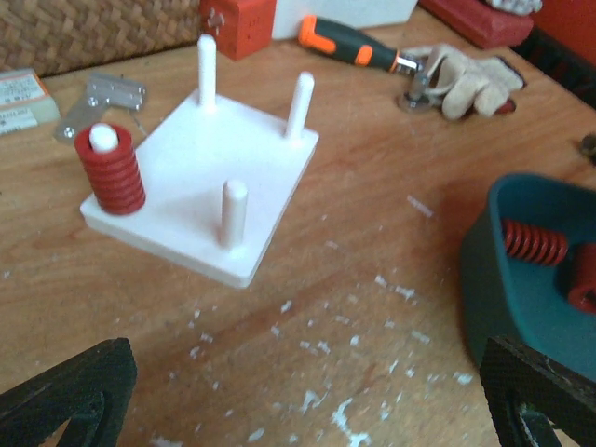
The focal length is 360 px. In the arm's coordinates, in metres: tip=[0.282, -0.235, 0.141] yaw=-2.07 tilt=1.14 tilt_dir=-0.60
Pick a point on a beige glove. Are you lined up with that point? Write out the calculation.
Beige glove: at (479, 83)
Going straight down, the gripper lands at: (261, 437)
Offset right in the picture ~ 0.203 m
Offset up in the picture ~ 0.331 m
Picture right, in the arm's axes = (cos(yaw), sin(yaw)) = (cos(-2.07), sin(-2.07)) = (-0.479, -0.878)
Picture up, in the arm's axes = (-sin(yaw), cos(yaw)) = (0.878, -0.479)
Move = offset right * picture right + offset up * picture up = 0.203 * (-0.479, -0.878) + 0.331 * (0.878, -0.479) = (0.193, -0.337) m
New position = tip + move = (0.282, -0.235) + (0.193, -0.337) = (0.475, -0.572) m
Length of the move = sqrt(0.193**2 + (-0.337)**2) = 0.388 m
Lined up (within 0.02 m)? 0.388 >= 0.02, so no
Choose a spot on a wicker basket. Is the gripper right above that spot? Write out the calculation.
Wicker basket: at (50, 36)
Going straight down, the gripper lands at: (261, 437)
Offset right in the picture ~ -0.196 m
Offset up in the picture ~ 0.268 m
Picture right, in the arm's axes = (cos(yaw), sin(yaw)) = (cos(-2.07), sin(-2.07)) = (-0.479, -0.878)
Picture up, in the arm's axes = (-sin(yaw), cos(yaw)) = (0.878, -0.479)
Move = offset right * picture right + offset up * picture up = -0.196 * (-0.479, -0.878) + 0.268 * (0.878, -0.479) = (0.329, 0.044) m
New position = tip + move = (0.282, -0.235) + (0.329, 0.044) = (0.611, -0.191) m
Length of the move = sqrt(0.329**2 + 0.044**2) = 0.332 m
Lined up (within 0.02 m)? 0.332 >= 0.02, so no
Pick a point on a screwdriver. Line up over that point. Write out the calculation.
Screwdriver: at (333, 39)
Going straight down, the gripper lands at: (261, 437)
Offset right in the picture ~ 0.048 m
Offset up in the picture ~ 0.387 m
Picture right, in the arm's axes = (cos(yaw), sin(yaw)) = (cos(-2.07), sin(-2.07)) = (-0.479, -0.878)
Picture up, in the arm's axes = (-sin(yaw), cos(yaw)) = (0.878, -0.479)
Move = offset right * picture right + offset up * picture up = 0.048 * (-0.479, -0.878) + 0.387 * (0.878, -0.479) = (0.317, -0.228) m
New position = tip + move = (0.282, -0.235) + (0.317, -0.228) = (0.599, -0.463) m
Length of the move = sqrt(0.317**2 + (-0.228)**2) = 0.390 m
Already lined up (within 0.02 m)? 0.390 >= 0.02, so no
